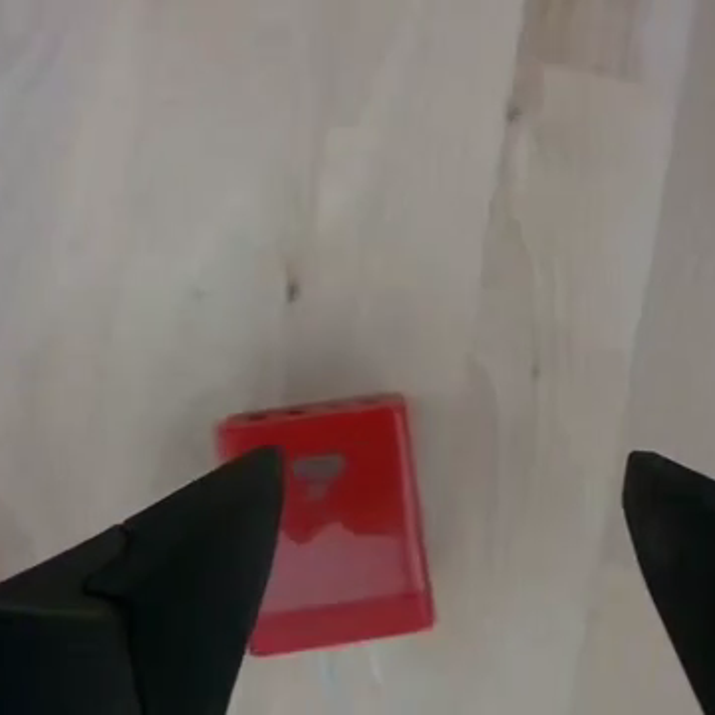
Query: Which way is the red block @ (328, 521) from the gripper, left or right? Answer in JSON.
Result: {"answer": "left"}
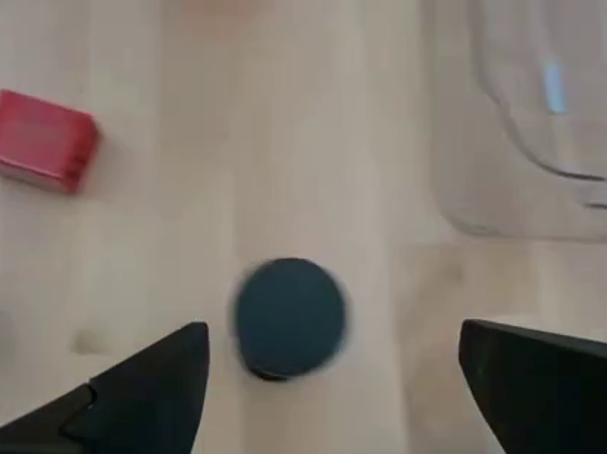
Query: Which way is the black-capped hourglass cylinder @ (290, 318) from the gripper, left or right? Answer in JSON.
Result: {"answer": "left"}
